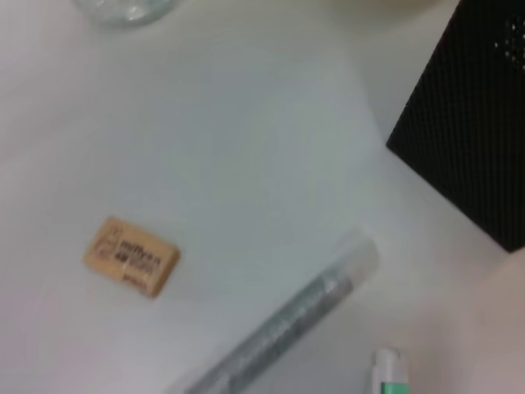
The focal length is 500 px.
Width of the beige eraser please. I need it in centimetres. Just the number.
2.1
Longest visible extent of the beige eraser in centimetres? Just the number.
3.3
